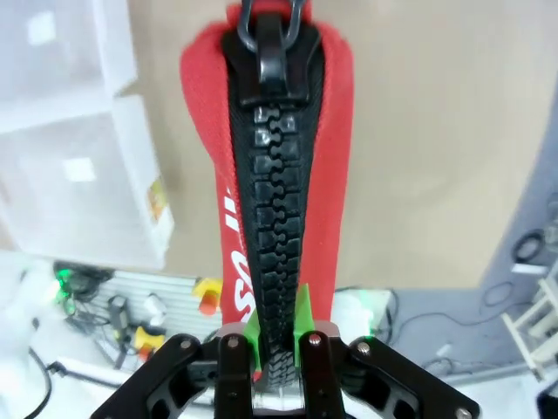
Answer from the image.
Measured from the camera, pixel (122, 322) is 771 millimeters away.
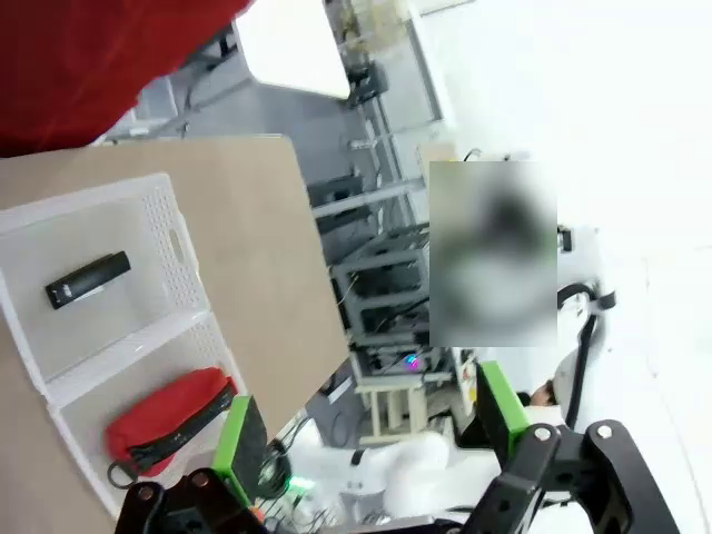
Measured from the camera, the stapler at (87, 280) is 452 millimeters away.
